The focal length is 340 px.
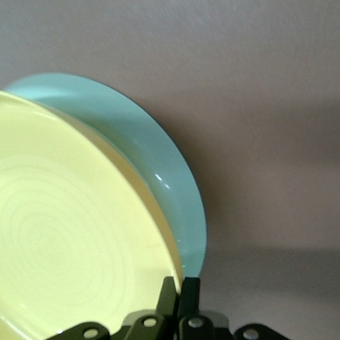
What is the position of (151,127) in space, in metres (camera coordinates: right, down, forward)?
(-0.010, -0.024, 0.188)

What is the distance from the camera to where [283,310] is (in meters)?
0.195

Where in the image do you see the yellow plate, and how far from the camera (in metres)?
[37, 244], 0.200 metres

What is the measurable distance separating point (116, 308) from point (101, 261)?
0.096ft

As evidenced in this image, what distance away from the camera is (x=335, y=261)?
0.564 ft

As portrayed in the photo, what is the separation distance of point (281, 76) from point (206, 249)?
0.351 feet

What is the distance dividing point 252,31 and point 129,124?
8.2 centimetres

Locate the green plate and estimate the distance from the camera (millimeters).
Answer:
(143, 154), 195 millimeters

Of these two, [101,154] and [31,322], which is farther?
[31,322]

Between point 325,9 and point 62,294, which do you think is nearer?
point 325,9

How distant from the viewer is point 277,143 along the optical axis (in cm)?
16.5

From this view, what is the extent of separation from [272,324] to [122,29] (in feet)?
0.628

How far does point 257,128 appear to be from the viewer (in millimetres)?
167

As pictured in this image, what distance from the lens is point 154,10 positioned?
0.169m

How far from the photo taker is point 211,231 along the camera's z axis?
0.644 ft

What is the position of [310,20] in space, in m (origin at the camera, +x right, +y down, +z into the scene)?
(0.062, -0.066, 0.142)

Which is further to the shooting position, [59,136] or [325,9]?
[59,136]

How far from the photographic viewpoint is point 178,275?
0.477 feet

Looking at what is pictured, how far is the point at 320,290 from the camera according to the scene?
0.181 meters
